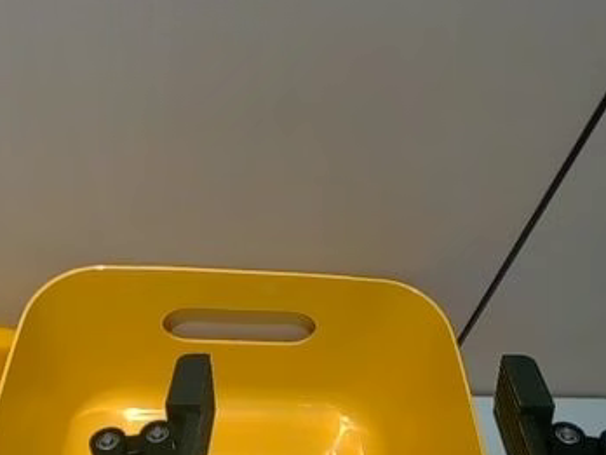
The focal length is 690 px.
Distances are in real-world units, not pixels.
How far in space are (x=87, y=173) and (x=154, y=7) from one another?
0.085m

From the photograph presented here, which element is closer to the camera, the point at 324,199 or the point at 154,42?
the point at 154,42

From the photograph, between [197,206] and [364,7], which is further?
[197,206]

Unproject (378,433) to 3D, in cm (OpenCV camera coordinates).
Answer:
(4.5, 12.3, 40.5)

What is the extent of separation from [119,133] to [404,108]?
0.111 metres

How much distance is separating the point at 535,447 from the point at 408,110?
0.500ft

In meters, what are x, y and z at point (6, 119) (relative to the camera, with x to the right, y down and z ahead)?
(-0.112, -0.041, 0.260)

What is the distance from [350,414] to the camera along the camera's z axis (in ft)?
1.364

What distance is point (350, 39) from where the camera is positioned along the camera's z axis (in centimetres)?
24.0

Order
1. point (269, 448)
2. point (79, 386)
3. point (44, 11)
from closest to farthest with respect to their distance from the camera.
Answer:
point (44, 11)
point (79, 386)
point (269, 448)

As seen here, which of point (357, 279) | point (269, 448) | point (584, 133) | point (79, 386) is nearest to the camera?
point (584, 133)

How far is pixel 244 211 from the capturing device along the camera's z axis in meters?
0.305

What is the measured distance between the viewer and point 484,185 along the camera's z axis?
0.983 feet

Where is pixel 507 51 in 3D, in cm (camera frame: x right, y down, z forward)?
(7.4, -6.4, 24.7)

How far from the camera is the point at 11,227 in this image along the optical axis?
0.306 m

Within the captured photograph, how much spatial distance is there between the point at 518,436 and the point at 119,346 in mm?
260

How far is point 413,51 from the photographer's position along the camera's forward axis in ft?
0.804

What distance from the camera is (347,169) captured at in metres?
0.289

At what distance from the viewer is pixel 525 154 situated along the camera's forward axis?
287mm

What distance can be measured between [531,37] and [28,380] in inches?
10.11

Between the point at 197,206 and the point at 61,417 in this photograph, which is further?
the point at 61,417

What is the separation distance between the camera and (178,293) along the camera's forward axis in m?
0.341

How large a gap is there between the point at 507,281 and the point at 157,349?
7.48 inches
